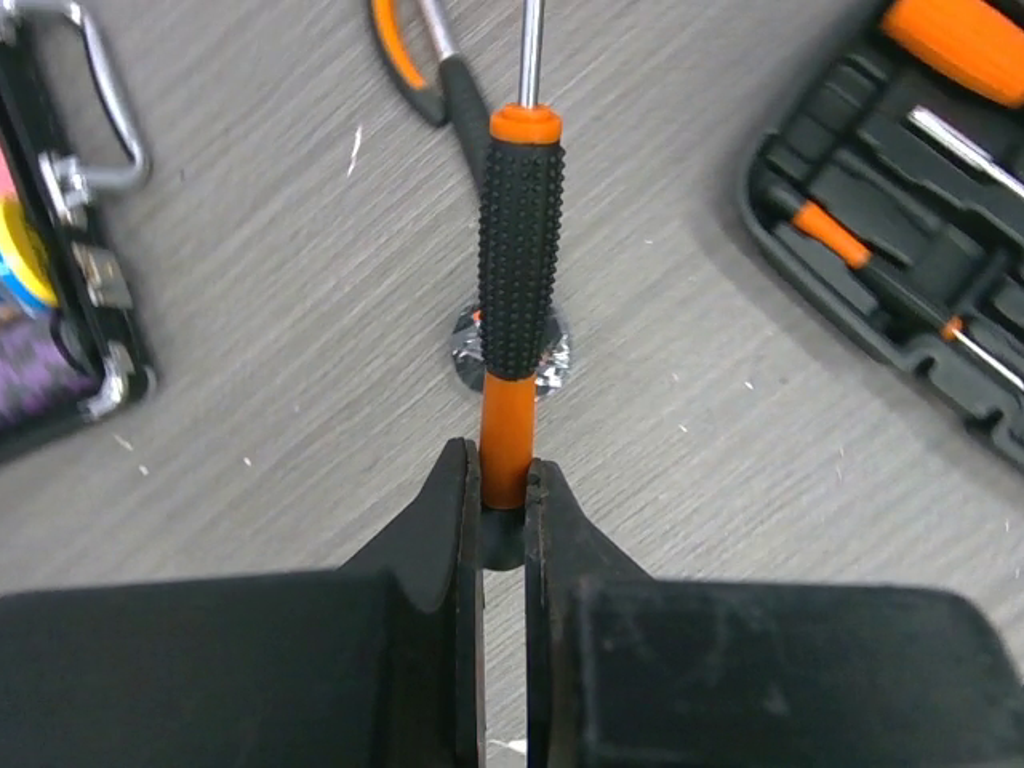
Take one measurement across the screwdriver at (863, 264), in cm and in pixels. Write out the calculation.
Real size ~ 12.8 cm
Edges: (770, 189), (1022, 391)
Apparent size = sqrt((1022 - 770)**2 + (391 - 189)**2) = 323 px
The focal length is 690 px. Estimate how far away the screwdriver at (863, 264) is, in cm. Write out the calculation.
Distance from the camera = focal length * real size / apparent size = 690 * 12.8 / 323 = 27.3 cm
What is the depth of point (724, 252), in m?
0.311
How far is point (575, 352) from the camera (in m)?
0.319
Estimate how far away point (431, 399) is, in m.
0.327
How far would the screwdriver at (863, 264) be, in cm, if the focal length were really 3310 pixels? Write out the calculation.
Distance from the camera = focal length * real size / apparent size = 3310 * 12.8 / 323 = 131.2 cm
